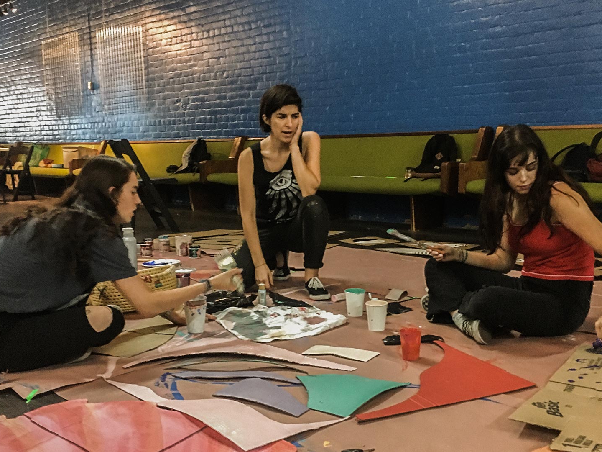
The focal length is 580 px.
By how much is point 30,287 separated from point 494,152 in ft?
5.31

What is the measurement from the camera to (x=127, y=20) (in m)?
8.72

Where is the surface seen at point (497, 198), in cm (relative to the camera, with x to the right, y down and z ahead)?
(72, -10, 212)

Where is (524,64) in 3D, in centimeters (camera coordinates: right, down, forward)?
(186, -134, 478)

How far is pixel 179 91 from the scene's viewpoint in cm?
807

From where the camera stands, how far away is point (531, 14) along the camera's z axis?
469cm

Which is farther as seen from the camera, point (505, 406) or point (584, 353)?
point (584, 353)

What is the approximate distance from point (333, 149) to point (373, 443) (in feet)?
16.3

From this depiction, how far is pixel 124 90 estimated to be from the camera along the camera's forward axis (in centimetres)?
902

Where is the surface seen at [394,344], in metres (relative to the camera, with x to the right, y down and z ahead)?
(0.35, 0.44, 2.15)

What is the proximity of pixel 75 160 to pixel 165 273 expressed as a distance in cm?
684

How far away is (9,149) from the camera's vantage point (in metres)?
9.31

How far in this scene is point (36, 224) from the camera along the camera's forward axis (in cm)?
186

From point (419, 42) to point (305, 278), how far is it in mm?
3326

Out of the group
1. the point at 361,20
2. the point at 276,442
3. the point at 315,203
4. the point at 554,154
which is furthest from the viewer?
the point at 361,20

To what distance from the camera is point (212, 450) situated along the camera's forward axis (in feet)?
4.64

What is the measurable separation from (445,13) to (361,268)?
9.60 feet

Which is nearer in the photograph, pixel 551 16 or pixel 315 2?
pixel 551 16

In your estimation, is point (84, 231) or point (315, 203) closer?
point (84, 231)

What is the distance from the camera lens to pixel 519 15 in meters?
4.77

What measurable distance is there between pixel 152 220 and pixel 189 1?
10.6 feet

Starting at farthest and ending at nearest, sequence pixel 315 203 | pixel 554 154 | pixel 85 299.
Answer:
pixel 554 154, pixel 315 203, pixel 85 299

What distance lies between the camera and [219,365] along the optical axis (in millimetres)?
1999
